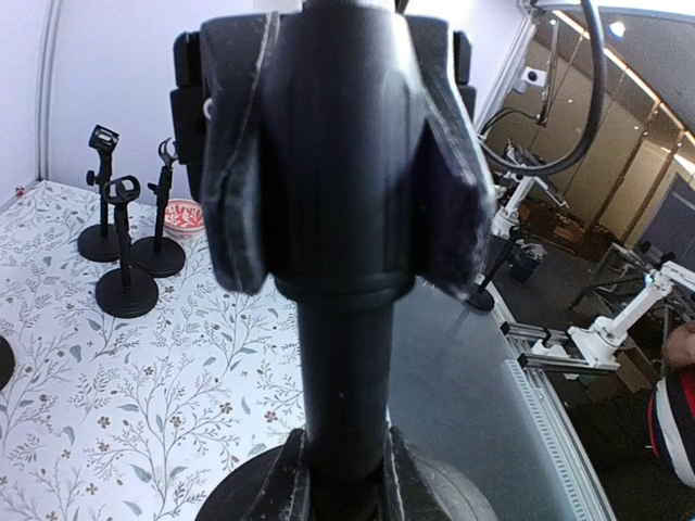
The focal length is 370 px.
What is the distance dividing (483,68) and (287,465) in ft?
2.81

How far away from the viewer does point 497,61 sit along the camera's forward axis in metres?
0.70

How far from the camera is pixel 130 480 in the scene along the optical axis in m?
0.32

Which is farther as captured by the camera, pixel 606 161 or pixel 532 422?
pixel 606 161

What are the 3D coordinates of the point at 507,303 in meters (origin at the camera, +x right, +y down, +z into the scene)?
(1.233, 0.361, 2.598)

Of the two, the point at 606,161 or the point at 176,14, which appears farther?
the point at 606,161

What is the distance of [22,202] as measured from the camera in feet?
1.99

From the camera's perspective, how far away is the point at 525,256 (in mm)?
3094

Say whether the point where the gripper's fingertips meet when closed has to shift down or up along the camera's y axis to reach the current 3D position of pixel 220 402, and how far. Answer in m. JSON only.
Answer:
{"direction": "down", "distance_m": 0.150}

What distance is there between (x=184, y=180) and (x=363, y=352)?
855 mm

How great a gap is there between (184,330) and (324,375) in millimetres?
549

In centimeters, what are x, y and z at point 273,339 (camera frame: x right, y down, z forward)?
(-11.8, 13.9, 59.8)

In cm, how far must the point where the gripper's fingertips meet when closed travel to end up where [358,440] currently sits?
3.1

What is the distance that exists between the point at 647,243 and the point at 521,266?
1.63 m

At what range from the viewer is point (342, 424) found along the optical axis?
65 millimetres

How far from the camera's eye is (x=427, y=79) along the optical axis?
59 millimetres

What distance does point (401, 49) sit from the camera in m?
0.04

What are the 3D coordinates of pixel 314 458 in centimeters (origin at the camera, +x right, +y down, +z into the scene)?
(-0.6, 4.3, 7.1)

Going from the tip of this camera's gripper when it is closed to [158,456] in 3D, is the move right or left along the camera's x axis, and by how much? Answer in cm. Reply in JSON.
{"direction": "left", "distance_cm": 22.5}

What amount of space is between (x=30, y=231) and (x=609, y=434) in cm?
141.7

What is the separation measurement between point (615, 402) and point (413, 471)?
112.5 centimetres

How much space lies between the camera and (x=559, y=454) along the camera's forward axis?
0.57 m

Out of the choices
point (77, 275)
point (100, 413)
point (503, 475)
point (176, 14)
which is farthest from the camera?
point (176, 14)

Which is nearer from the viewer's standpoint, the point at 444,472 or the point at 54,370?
the point at 444,472

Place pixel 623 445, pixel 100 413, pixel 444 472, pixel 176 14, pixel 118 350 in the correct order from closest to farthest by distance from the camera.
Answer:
pixel 444 472, pixel 100 413, pixel 118 350, pixel 176 14, pixel 623 445

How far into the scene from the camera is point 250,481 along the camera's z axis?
0.218 ft

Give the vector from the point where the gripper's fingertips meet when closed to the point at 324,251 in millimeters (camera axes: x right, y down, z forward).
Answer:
(-3, -52, -44)
